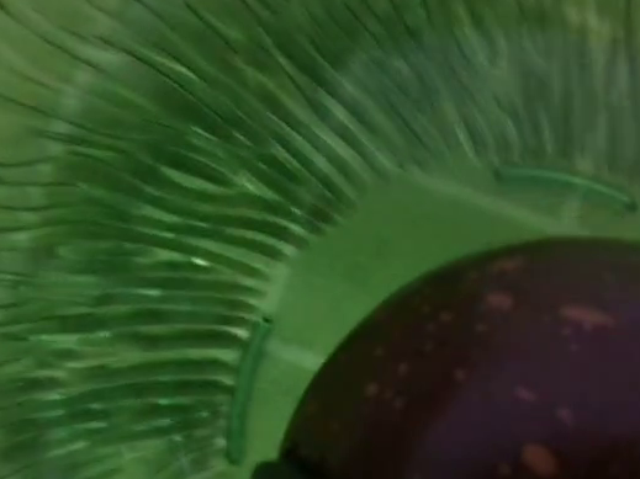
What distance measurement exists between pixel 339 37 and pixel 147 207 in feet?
0.15

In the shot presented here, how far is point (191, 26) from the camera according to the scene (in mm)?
202

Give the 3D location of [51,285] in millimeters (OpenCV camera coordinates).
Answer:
(-48, 8, 198)

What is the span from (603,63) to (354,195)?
5.1 cm

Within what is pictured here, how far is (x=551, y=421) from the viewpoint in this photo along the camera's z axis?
4.06 inches

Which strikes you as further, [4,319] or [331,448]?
[4,319]

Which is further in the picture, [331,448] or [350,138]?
[350,138]

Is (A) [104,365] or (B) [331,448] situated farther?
(A) [104,365]

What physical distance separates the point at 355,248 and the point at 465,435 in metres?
0.11

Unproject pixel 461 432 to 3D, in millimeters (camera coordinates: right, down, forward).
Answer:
(13, 18, 104)

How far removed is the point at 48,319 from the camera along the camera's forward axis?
19.8 cm

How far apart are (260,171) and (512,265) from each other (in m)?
0.10

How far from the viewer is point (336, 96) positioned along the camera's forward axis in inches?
8.40

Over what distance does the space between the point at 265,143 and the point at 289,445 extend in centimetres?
10.1

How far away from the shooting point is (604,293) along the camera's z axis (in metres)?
0.11

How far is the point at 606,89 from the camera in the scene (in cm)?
21.9

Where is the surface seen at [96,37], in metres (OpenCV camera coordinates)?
(-0.039, -0.036, 0.196)

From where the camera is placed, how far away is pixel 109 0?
0.641 ft

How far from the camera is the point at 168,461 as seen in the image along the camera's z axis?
0.20m

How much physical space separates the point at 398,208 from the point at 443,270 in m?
0.10

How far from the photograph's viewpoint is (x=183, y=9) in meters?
0.20
